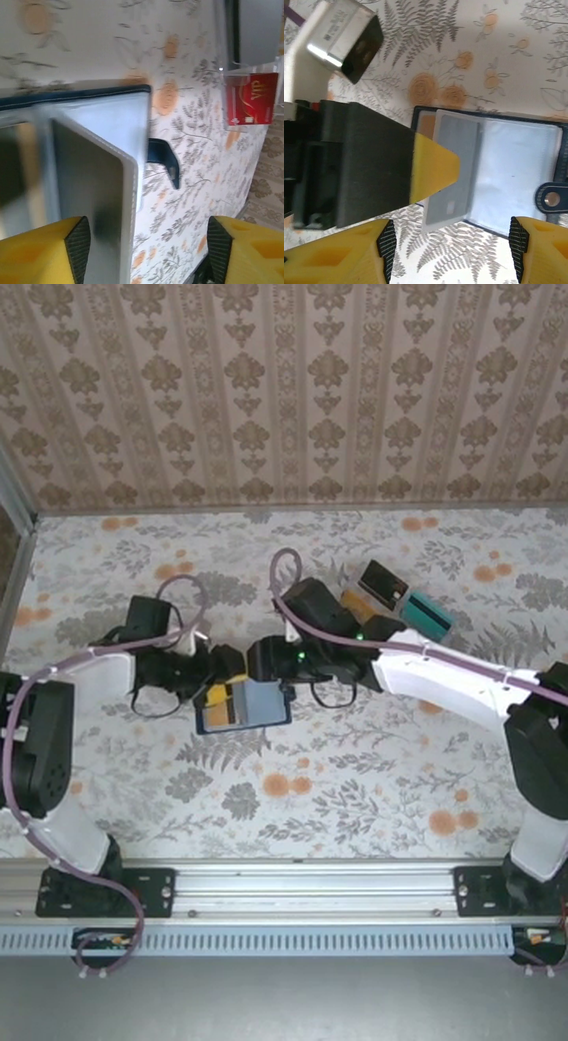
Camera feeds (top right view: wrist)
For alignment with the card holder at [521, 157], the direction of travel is right.
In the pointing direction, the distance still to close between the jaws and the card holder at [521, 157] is 9.8 centimeters.
